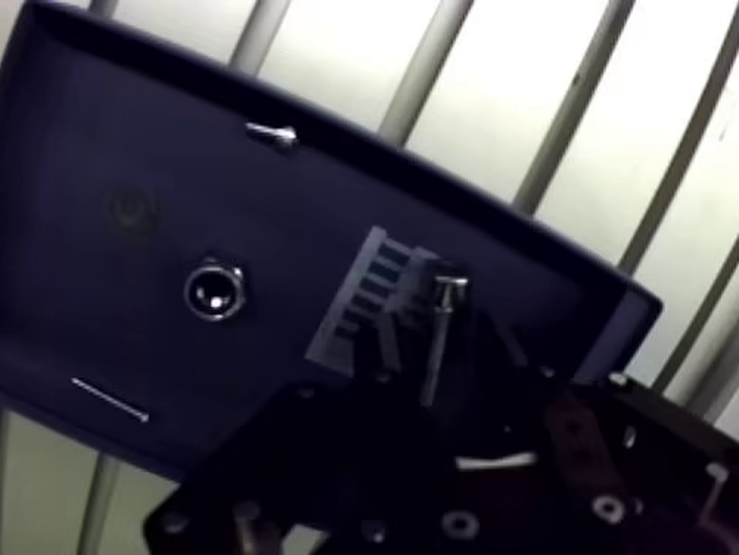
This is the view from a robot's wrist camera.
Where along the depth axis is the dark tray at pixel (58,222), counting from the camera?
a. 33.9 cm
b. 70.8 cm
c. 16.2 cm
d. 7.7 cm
c

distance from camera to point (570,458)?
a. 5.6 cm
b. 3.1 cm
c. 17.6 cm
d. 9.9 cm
d

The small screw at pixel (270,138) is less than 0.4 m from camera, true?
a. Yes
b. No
a

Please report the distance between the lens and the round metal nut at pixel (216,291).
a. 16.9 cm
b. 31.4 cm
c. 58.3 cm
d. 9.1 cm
a

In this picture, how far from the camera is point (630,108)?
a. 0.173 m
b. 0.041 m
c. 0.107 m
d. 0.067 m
a

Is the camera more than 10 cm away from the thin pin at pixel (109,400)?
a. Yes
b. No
a

